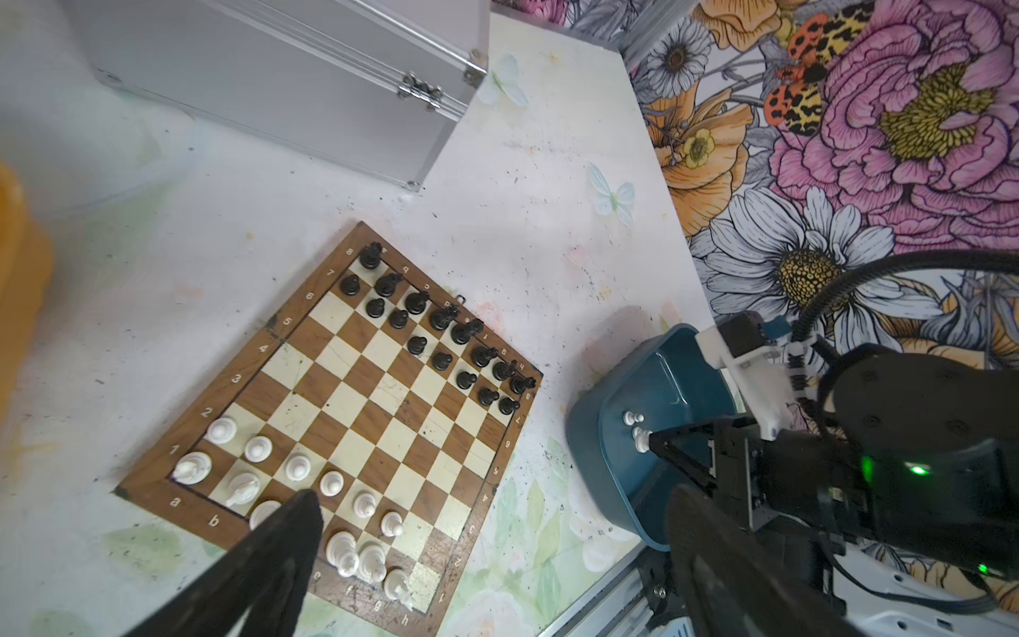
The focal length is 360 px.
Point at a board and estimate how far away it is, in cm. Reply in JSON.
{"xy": [324, 386], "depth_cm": 28.3}
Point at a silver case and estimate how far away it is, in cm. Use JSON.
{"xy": [345, 80], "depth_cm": 26.3}
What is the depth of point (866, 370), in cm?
19.4
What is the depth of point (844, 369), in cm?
21.7
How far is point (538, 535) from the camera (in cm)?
36.2
